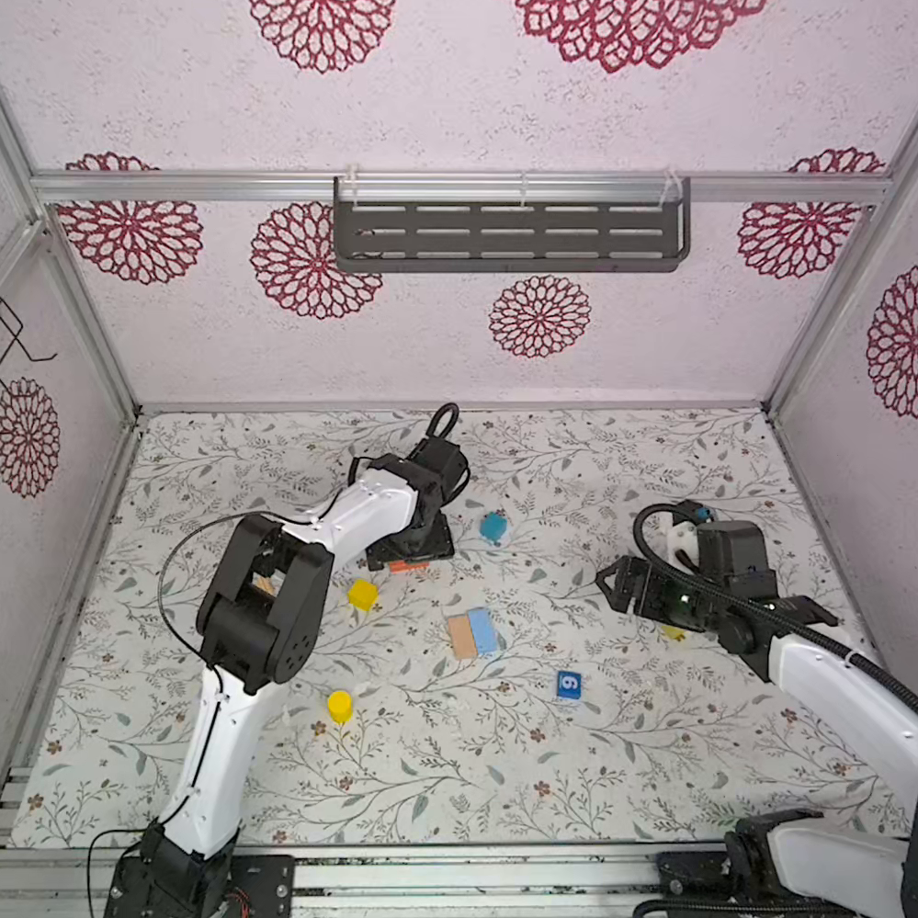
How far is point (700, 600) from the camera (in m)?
0.730
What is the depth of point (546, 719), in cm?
88.3
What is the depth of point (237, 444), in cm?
118.9
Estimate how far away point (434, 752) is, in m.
0.856
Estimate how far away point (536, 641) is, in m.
0.952
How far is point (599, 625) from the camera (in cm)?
96.9
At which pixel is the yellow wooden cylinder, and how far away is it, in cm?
(339, 706), 86.8 cm
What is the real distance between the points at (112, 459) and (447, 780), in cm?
81.8
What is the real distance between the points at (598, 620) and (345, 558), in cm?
47.0
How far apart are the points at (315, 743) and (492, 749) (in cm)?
22.3
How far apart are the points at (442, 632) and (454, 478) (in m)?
0.235
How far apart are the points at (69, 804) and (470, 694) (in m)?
0.504
